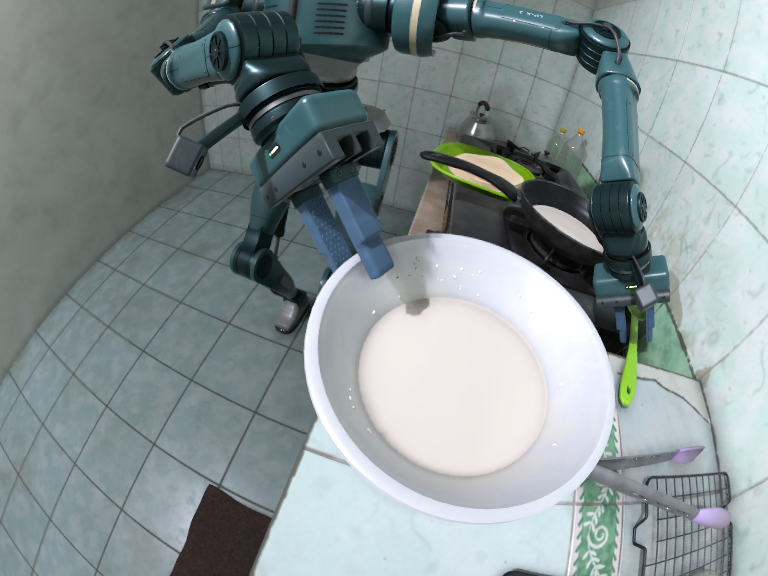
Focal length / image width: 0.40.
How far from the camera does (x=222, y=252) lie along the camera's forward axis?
1.483 metres

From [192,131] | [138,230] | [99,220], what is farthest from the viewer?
[192,131]

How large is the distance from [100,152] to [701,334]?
2.421 metres

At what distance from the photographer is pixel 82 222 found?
1114mm

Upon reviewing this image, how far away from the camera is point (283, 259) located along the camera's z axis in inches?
59.37

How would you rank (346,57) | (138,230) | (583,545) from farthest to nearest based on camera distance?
(138,230) > (346,57) > (583,545)

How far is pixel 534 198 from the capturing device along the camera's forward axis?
0.551 meters

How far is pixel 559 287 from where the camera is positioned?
0.253 m

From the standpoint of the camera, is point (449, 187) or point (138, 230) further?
point (138, 230)

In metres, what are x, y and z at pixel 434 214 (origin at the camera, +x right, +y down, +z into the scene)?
(0.139, -0.203, 0.826)

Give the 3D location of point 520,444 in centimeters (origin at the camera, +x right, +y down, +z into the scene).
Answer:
(10.5, 12.0, 20.0)

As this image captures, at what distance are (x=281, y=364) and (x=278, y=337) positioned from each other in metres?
0.127

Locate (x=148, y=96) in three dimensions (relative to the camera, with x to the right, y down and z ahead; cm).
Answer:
(-144.7, -117.7, 123.8)

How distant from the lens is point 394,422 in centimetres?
20.4

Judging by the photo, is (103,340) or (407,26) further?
(103,340)

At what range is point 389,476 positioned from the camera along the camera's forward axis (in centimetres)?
13.4

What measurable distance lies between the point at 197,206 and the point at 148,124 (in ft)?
2.210

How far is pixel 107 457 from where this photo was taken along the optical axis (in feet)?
2.241

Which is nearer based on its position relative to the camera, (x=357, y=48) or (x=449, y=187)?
(x=357, y=48)

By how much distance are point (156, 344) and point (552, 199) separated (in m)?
1.479

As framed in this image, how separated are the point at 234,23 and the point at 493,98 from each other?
5.226 ft

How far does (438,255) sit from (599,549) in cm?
33.3

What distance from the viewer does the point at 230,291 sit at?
4.319ft
